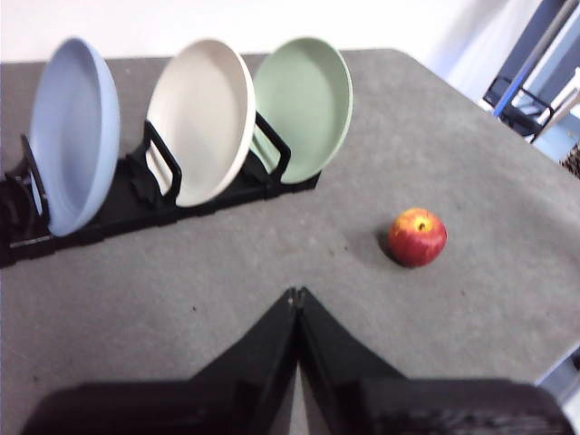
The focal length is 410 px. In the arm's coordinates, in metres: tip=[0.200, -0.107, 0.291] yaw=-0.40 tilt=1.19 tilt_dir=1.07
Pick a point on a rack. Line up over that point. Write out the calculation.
Rack: at (137, 195)
Going straight down, the gripper lands: below the image
Offset right in the image ≈ -0.141 m
Offset up in the image ≈ 0.328 m
Image right, in the arm's axes = (cos(yaw), sin(yaw)) = (cos(-0.40), sin(-0.40)) = (0.921, -0.389)
Image up, in the arm's axes = (-sin(yaw), cos(yaw)) = (0.389, 0.921)
Move = offset right × image right + offset up × image up = -0.141 × (0.921, -0.389) + 0.328 × (0.389, 0.921) = (-0.002, 0.357) m
Goal = tip + move = (0.200, -0.107) + (-0.002, 0.357) = (0.198, 0.250) m
Length of the move = √((-0.002)² + 0.357²) = 0.357 m
Lined up to begin with (within 0.02 m)? 0.357 ≥ 0.02, so no
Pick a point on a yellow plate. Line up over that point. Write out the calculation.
Yellow plate: at (202, 118)
Going straight down, the gripper lands: below the image
Offset right in the image ≈ -0.079 m
Offset up in the image ≈ 0.402 m
Image right, in the arm's axes = (cos(yaw), sin(yaw)) = (cos(-0.40), sin(-0.40)) = (0.921, -0.389)
Image up, in the arm's axes = (-sin(yaw), cos(yaw)) = (0.389, 0.921)
Move = offset right × image right + offset up × image up = -0.079 × (0.921, -0.389) + 0.402 × (0.389, 0.921) = (0.084, 0.401) m
Goal = tip + move = (0.200, -0.107) + (0.084, 0.401) = (0.284, 0.294) m
Length of the move = √(0.084² + 0.401²) = 0.410 m
Lined up to begin with (within 0.02 m)? 0.410 ≥ 0.02, so no
